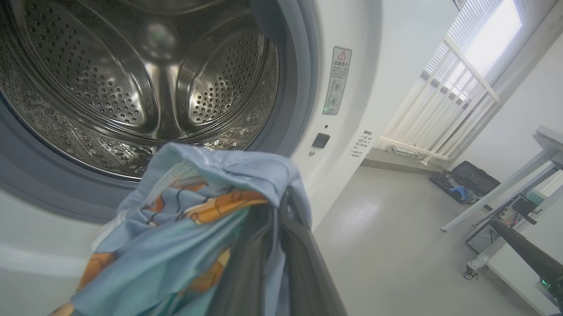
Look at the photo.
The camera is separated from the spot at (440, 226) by 123.4 cm.
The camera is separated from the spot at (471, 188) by 177.9 cm.
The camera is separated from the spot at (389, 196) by 129.2 cm.
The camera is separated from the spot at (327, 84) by 25.2 cm.
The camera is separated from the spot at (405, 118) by 154.1 cm.
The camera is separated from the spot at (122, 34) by 38.4 cm.
